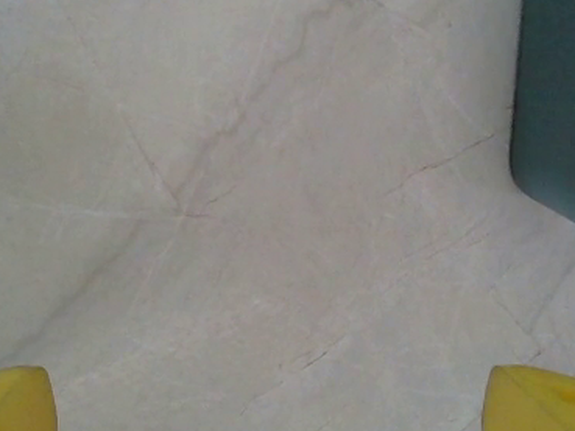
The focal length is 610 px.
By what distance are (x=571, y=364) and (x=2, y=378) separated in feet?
0.88

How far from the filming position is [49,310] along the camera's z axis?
0.13 metres

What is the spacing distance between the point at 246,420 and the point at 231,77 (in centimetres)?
10.0

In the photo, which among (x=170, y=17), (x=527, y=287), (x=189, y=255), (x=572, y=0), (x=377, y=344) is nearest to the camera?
(x=170, y=17)

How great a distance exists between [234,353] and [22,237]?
6.8 centimetres

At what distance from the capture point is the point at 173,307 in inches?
6.00

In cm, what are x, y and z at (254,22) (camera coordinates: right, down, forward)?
(-0.8, -4.5, 13.9)

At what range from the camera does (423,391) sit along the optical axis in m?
0.23

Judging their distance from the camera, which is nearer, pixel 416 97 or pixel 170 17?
pixel 170 17

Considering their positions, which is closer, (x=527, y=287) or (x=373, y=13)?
(x=373, y=13)

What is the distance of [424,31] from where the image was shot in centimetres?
16.9

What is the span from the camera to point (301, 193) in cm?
16.4

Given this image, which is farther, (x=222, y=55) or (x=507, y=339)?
(x=507, y=339)

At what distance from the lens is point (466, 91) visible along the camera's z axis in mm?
187

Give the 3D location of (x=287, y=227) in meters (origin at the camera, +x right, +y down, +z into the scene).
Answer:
(0.000, 0.003, 0.165)

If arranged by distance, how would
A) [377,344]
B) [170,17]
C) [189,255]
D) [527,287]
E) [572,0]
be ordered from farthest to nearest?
1. [527,287]
2. [377,344]
3. [572,0]
4. [189,255]
5. [170,17]

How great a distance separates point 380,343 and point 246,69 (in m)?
0.11

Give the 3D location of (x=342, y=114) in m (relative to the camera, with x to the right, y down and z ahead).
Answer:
(0.014, -0.027, 0.163)

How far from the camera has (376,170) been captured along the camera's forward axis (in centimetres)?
17.7

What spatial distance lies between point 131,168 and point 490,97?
0.12 m

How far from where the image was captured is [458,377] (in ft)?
0.78

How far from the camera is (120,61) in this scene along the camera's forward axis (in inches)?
4.88
